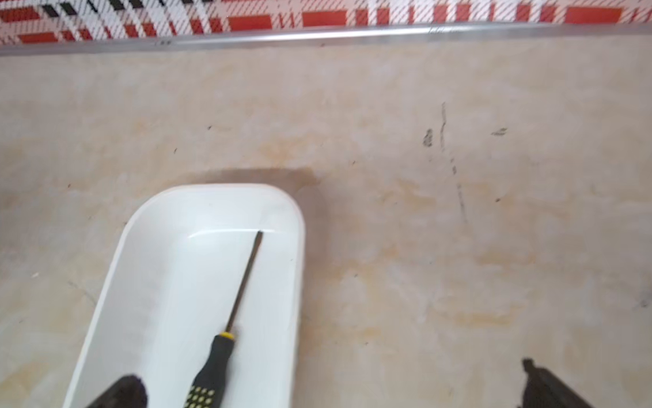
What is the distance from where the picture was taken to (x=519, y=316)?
33.1 cm

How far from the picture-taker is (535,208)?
375 mm

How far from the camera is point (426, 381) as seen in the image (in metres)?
0.32

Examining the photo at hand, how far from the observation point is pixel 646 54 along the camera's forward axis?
17.62 inches

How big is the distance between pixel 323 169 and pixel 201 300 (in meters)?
0.18

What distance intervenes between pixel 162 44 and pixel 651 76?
2.135 ft

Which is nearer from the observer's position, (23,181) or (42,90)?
(23,181)

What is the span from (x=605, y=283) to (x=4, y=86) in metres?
0.85

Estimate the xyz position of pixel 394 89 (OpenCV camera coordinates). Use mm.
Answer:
(86, -135, 485)

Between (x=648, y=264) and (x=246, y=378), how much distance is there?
0.36 meters

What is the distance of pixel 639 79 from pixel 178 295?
54.1 cm

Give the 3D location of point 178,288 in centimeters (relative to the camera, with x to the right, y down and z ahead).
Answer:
(-14.4, 7.6, 38.0)

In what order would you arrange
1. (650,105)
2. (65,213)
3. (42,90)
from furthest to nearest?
(42,90) → (65,213) → (650,105)

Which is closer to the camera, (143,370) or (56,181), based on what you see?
(143,370)

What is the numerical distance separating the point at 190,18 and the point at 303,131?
25.5 centimetres

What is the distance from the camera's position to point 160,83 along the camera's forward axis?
0.57 metres

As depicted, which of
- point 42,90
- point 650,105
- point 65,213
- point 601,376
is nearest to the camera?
point 601,376

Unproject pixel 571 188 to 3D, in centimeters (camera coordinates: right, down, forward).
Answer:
(23.9, -1.5, 38.0)

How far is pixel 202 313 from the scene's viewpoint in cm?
37.4

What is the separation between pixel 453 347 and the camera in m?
0.33

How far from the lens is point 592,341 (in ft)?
1.03

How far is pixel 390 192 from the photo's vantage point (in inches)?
16.15

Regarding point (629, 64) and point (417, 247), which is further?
point (629, 64)
